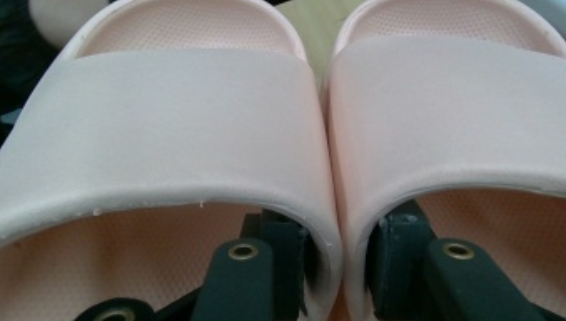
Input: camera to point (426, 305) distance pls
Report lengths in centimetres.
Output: 6.8cm
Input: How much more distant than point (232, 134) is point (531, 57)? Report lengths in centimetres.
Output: 2.2cm
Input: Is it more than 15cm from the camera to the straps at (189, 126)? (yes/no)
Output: No
